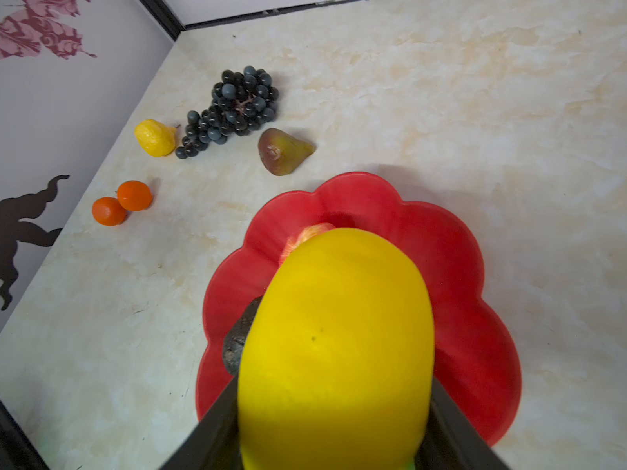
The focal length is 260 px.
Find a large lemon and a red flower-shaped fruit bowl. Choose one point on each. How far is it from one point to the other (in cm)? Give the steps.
Large lemon: pixel (338, 359), depth: about 6.8 cm
Red flower-shaped fruit bowl: pixel (477, 364), depth: about 18.3 cm
Gap in the image plane: about 11.4 cm
Depth gap = 18.3 - 6.8 = 11.5 cm
Straight-line distance = sqrt(gap in the image plane^2 + depth gap^2) = sqrt(11.4^2 + 11.5^2) = 16.2 cm
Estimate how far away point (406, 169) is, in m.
0.29
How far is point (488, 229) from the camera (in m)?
0.24
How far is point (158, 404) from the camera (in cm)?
29.3
